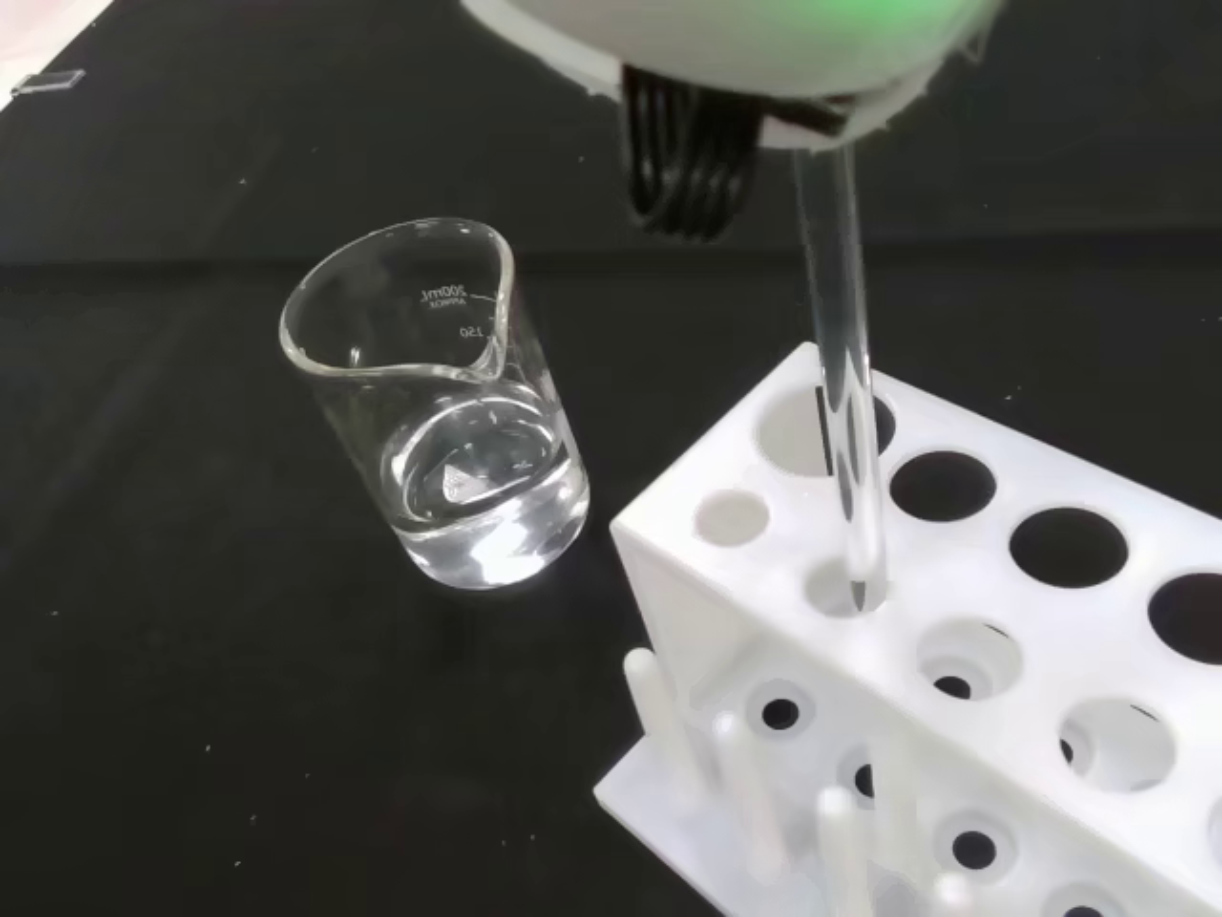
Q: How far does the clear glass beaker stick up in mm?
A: 99
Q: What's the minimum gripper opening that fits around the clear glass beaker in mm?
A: 61
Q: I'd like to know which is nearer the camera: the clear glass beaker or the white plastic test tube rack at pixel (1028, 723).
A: white plastic test tube rack
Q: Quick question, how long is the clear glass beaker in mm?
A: 114
